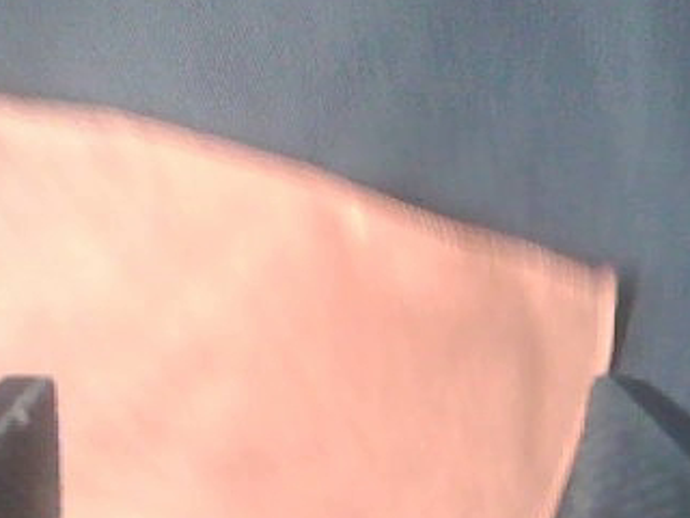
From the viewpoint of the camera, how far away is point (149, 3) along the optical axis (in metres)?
0.424

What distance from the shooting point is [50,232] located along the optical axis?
1.367 feet

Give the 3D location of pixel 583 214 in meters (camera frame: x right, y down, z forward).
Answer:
(0.078, -0.015, 0.358)

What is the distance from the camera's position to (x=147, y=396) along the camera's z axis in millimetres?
390

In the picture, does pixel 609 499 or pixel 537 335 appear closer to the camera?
pixel 609 499

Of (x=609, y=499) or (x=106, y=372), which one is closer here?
(x=609, y=499)

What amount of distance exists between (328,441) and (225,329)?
55 millimetres

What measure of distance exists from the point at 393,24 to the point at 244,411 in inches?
5.86

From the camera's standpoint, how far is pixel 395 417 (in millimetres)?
363

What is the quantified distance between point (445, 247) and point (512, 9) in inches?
3.49

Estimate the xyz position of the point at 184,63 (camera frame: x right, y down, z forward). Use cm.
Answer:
(-6.3, -7.6, 41.4)

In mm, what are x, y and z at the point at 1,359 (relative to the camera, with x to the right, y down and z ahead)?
(-130, 38, 411)

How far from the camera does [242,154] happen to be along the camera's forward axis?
40.0 centimetres

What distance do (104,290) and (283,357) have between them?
3.02 inches

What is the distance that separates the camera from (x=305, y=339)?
37.8 centimetres

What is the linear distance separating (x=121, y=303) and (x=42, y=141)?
0.255 ft

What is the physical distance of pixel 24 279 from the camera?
0.415 meters

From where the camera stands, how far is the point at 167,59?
1.366 feet

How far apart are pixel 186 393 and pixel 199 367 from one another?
1.0cm

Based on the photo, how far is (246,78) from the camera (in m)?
0.405
